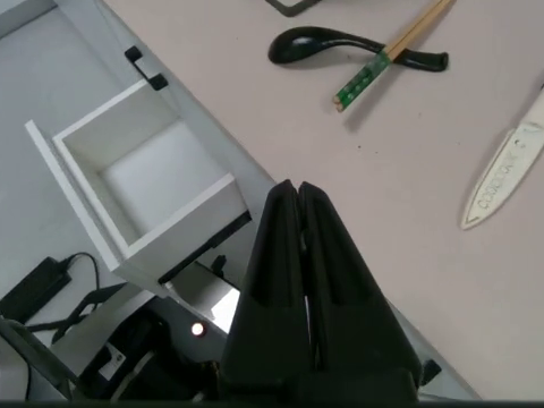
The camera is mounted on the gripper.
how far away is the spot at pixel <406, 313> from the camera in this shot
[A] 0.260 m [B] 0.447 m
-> A
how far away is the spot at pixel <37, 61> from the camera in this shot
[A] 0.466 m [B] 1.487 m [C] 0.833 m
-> B
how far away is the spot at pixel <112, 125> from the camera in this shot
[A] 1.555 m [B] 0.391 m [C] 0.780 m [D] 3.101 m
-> C
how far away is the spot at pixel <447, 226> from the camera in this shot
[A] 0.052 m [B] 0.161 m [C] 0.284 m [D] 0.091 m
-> C
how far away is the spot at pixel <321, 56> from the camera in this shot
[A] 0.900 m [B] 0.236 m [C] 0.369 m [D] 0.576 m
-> C
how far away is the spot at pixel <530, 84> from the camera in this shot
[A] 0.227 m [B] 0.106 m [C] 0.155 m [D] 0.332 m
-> D
